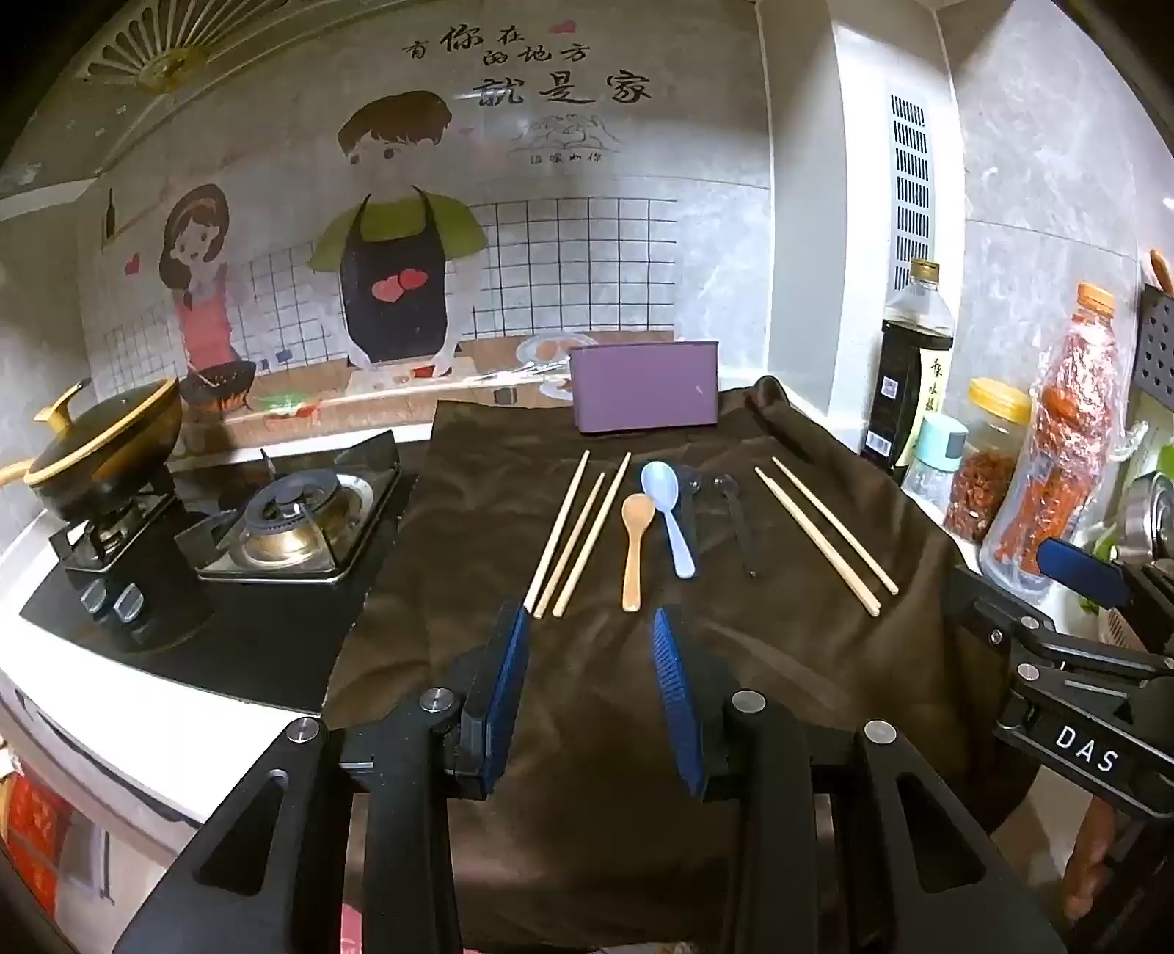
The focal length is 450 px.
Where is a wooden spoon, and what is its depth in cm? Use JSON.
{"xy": [637, 511], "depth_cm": 41.1}
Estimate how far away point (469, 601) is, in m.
0.320
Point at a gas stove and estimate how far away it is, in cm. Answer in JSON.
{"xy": [242, 601], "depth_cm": 30.9}
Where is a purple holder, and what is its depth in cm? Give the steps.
Position in the image: (646, 385)
Endpoints: (642, 343), (649, 428)
Apparent size = √((649 − 642)² + (428 − 343)²) = 85 px
Physical size ≈ 10.6 cm
Distance from the camera = focal length × physical size / apparent size = 450 × 10.6 / 85 = 56.1 cm
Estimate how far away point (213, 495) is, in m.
0.489
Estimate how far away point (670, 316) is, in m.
0.602
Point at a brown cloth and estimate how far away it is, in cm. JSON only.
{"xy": [588, 846], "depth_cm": 16.7}
